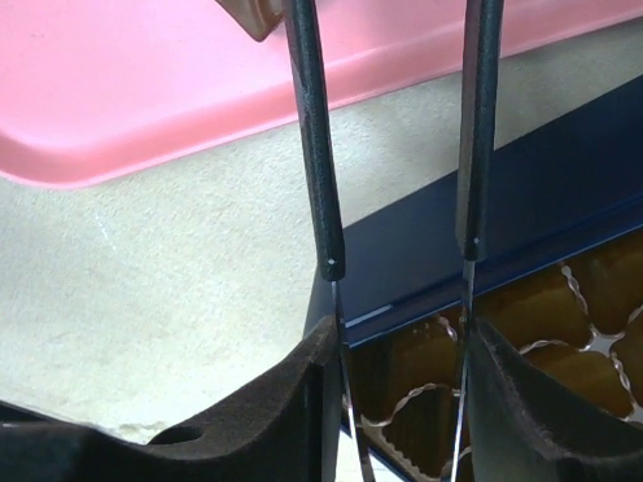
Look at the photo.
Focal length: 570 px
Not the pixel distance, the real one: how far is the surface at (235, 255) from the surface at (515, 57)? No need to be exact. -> about 128 mm
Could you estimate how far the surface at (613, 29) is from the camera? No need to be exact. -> about 154 mm
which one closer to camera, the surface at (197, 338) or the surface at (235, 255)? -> the surface at (235, 255)
